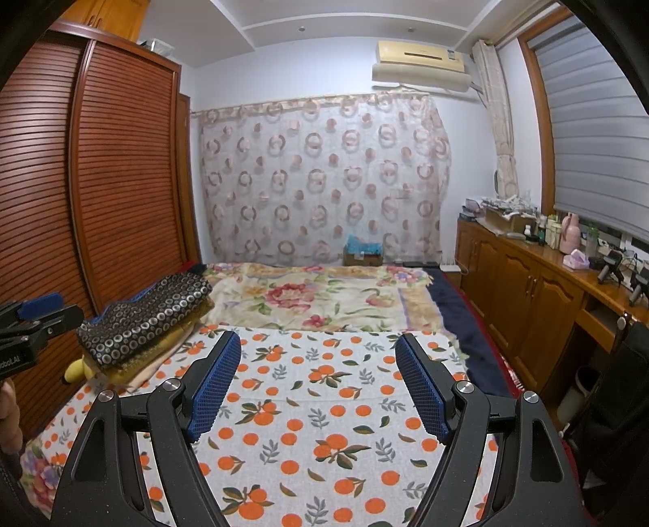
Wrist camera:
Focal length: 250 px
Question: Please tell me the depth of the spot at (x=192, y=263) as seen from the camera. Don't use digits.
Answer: one hundred forty centimetres

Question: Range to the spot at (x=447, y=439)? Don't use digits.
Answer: six centimetres

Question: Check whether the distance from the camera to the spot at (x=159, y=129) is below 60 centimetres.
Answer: no

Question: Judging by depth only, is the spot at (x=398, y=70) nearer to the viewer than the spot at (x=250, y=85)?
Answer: yes

